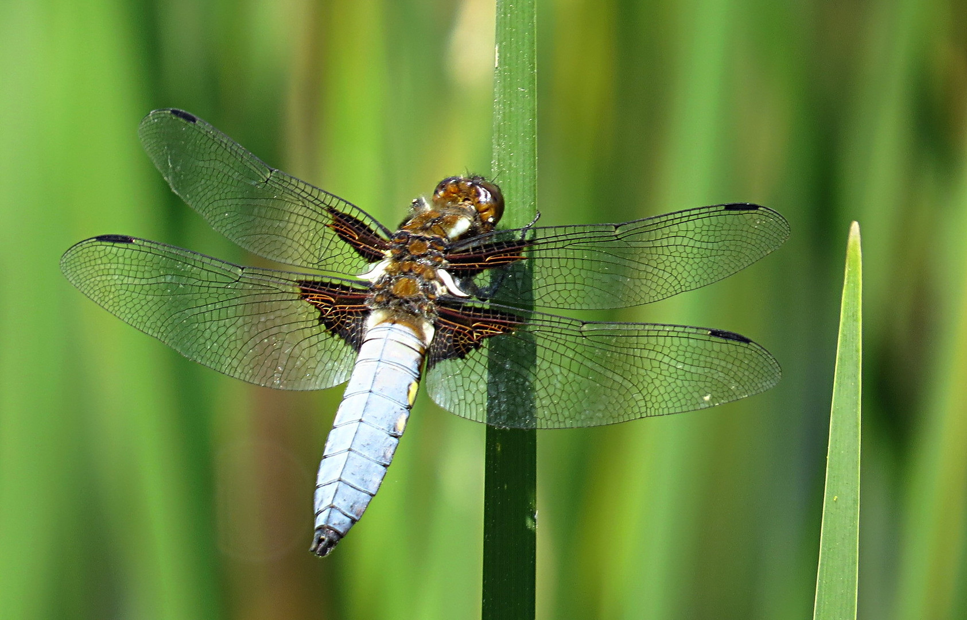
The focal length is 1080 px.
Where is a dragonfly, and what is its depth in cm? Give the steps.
Location: (426, 306)
Edges: (66, 266), (773, 359)
Size in pixels = √((773 − 66)² + (359 − 266)²) = 713 px
Actual size ≈ 7.0 cm
Depth = focal length × actual size ÷ size in pixels = 1080 × 7.0 ÷ 713 = 10.6 cm
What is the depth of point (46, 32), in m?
0.105
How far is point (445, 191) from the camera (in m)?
0.115
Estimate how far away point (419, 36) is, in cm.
11.6
